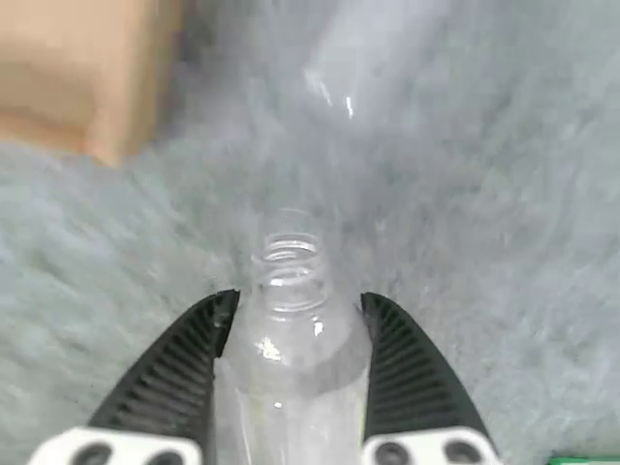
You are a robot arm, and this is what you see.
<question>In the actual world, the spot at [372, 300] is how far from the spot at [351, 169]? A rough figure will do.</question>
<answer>3 in</answer>
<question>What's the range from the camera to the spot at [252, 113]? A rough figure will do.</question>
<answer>That's 7 in.</answer>
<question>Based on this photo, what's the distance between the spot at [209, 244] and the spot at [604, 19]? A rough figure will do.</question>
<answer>Roughly 8 in in a straight line.</answer>
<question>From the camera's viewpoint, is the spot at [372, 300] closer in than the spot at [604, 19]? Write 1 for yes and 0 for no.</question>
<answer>1</answer>
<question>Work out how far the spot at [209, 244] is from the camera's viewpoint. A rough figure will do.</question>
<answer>It's roughly 8 in from the lens.</answer>
